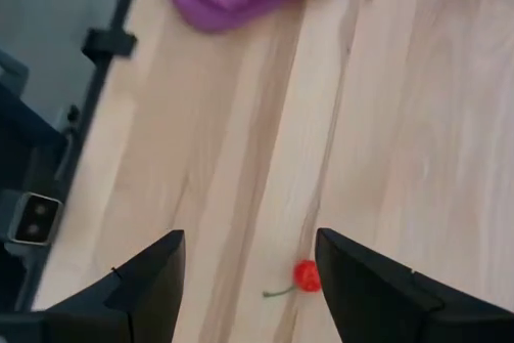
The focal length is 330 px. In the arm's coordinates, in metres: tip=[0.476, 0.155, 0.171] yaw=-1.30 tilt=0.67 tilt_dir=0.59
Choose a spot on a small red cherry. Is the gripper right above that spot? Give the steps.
Small red cherry: at (306, 271)
Where the gripper would land: (282, 264)
Offset right in the picture: about 0.018 m
Offset up in the picture: about -0.006 m
Picture right, in the arm's axes = (cos(yaw), sin(yaw)) = (cos(-1.30), sin(-1.30)) = (0.267, -0.964)
Picture up, in the arm's axes = (-sin(yaw), cos(yaw)) = (0.964, 0.267)
Move = offset right * picture right + offset up * picture up = 0.018 * (0.267, -0.964) + (-0.006) * (0.964, 0.267) = (-0.001, -0.019) m
Target = tip + move = (0.476, 0.155) + (-0.001, -0.019) = (0.475, 0.136) m
Length of the move = sqrt((-0.001)^2 + (-0.019)^2) = 0.019 m
Lined up (within 0.02 m)? 0.019 < 0.02, so yes
